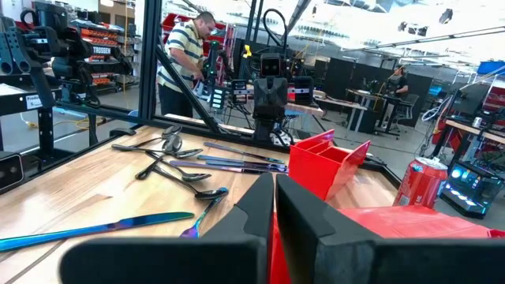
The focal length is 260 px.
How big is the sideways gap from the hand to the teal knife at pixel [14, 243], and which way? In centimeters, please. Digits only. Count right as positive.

-28

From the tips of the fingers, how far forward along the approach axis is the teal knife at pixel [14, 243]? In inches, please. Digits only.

5

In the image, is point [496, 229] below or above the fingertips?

below

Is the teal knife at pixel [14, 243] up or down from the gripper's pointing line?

down

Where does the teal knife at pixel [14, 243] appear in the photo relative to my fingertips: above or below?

below

